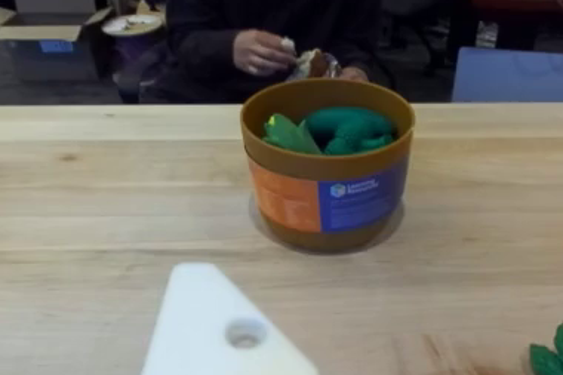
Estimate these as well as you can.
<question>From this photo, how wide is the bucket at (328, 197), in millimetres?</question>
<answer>120</answer>
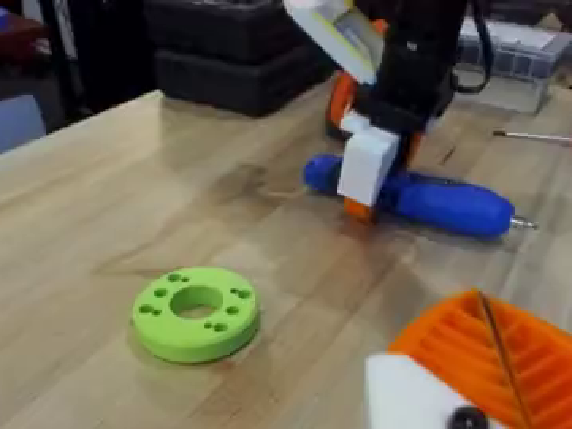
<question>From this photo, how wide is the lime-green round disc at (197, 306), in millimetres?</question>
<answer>87</answer>
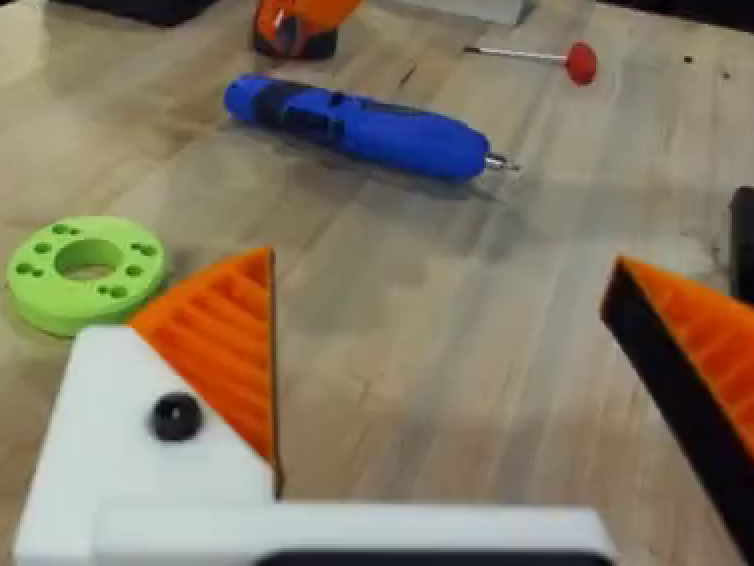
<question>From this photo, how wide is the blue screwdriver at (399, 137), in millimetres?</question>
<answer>42</answer>
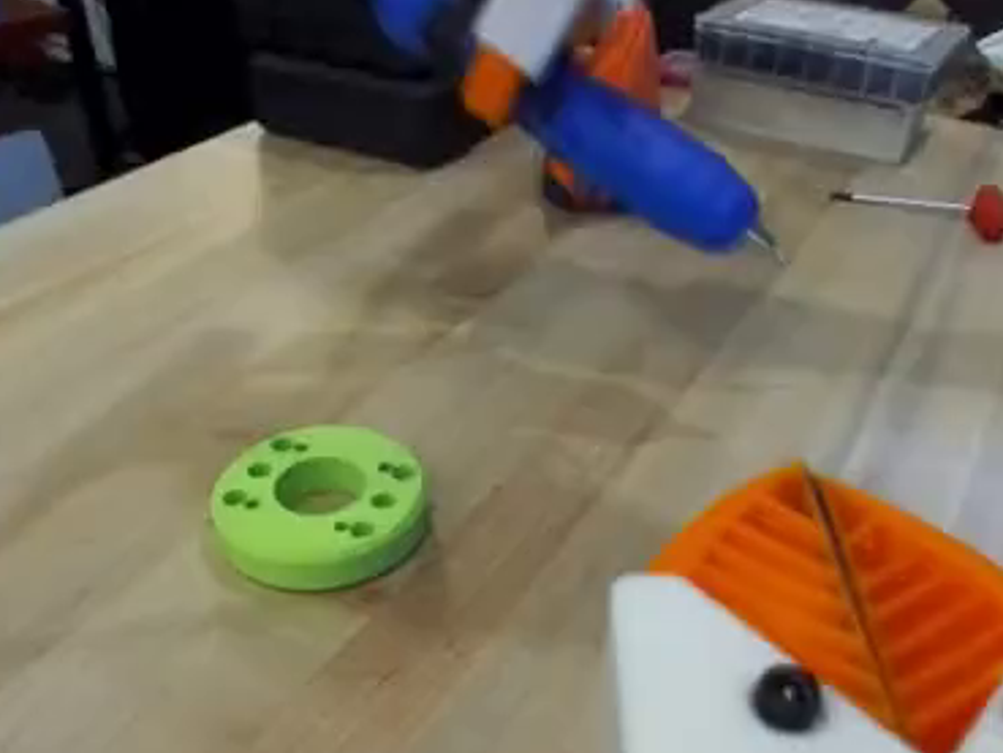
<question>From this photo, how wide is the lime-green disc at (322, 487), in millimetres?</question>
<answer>85</answer>
